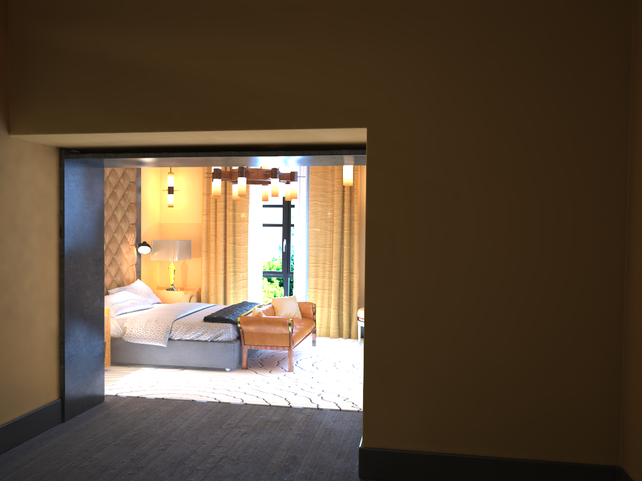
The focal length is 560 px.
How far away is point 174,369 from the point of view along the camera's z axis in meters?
6.21

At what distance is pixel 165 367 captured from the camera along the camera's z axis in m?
6.27

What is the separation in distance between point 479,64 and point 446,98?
268 millimetres

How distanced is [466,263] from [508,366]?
662 millimetres

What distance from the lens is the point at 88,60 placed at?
3.75m

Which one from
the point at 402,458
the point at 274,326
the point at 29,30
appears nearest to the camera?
the point at 402,458

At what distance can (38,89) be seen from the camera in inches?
150

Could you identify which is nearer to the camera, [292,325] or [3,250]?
[3,250]

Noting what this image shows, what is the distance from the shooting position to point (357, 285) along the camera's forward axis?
811 cm

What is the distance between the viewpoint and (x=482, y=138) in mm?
3334

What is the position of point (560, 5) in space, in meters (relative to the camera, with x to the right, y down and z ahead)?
(1.40, -1.44, 3.24)

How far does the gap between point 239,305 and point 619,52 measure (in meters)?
5.17

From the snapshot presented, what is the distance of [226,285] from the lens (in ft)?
27.9

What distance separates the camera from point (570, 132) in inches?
128

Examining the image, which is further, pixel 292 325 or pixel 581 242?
pixel 292 325

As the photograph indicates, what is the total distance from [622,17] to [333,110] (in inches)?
68.5

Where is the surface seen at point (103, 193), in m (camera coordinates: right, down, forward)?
(-1.94, -0.52, 4.96)

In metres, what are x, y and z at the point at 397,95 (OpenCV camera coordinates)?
(0.47, -0.96, 3.41)

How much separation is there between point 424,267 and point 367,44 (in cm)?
142

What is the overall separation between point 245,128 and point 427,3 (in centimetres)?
135

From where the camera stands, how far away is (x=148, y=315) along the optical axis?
21.2ft

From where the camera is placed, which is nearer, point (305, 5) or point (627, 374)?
point (627, 374)

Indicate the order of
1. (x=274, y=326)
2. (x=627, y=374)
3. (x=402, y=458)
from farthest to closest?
(x=274, y=326) → (x=402, y=458) → (x=627, y=374)
